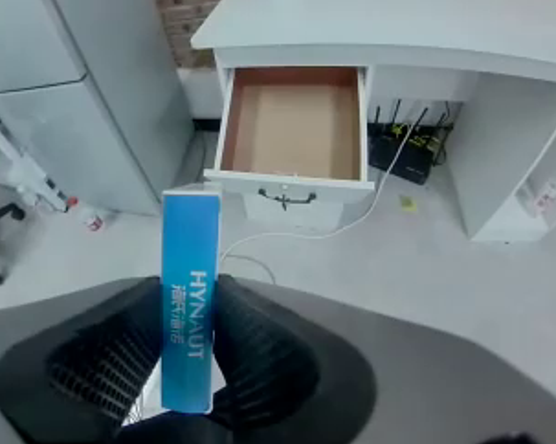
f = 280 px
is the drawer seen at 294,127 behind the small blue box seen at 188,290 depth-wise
yes
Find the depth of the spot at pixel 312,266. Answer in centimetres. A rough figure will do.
102 cm
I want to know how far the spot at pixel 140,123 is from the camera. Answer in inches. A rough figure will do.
32 in
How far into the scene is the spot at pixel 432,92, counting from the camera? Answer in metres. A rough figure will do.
1.04 m
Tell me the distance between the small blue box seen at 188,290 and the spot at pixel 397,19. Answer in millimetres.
627 mm
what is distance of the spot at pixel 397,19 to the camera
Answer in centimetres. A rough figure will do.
48 cm
